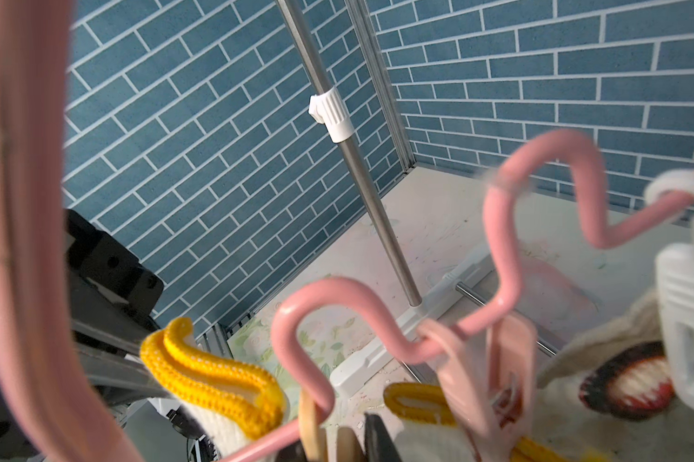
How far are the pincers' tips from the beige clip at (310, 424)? 0.8 in
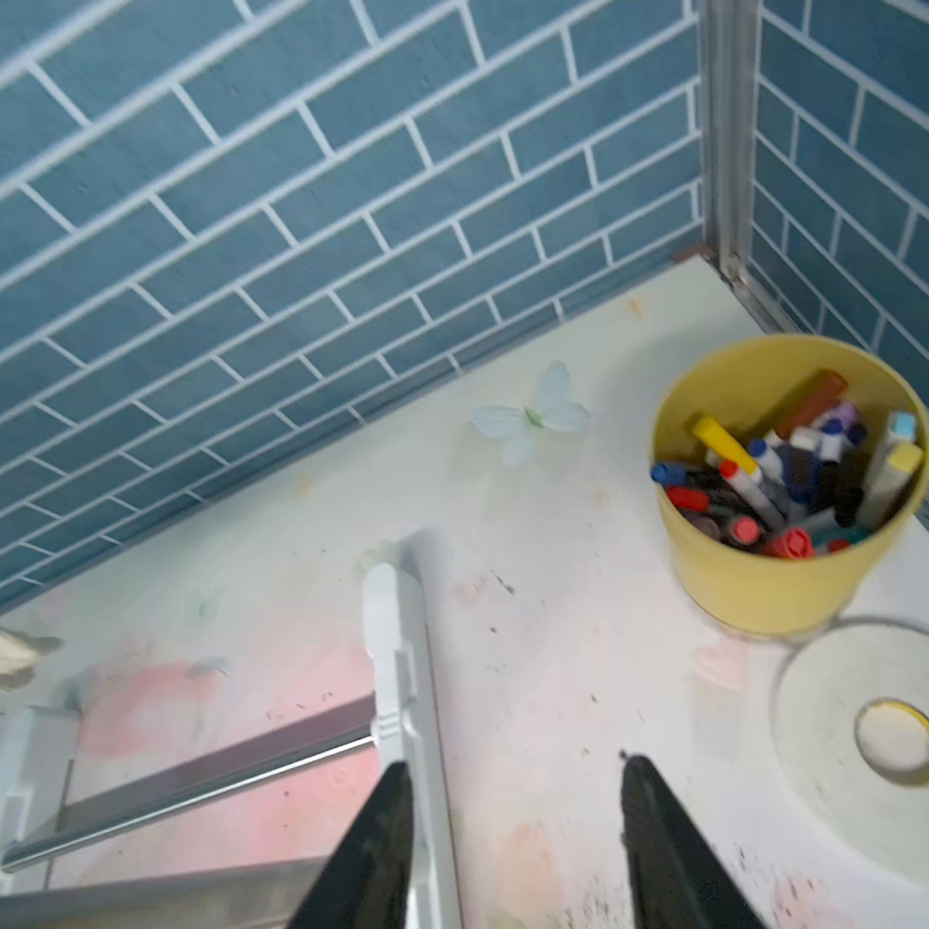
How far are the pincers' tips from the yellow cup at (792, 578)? 7.2 in
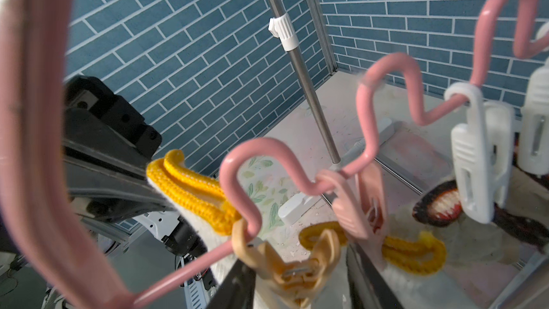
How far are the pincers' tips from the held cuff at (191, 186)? 2.3 in
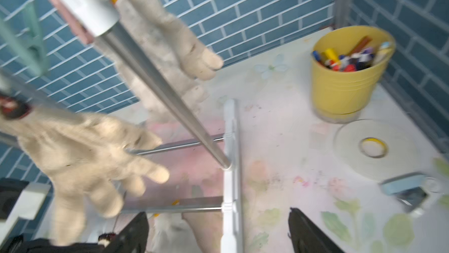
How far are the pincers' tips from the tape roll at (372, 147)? 15.5 in
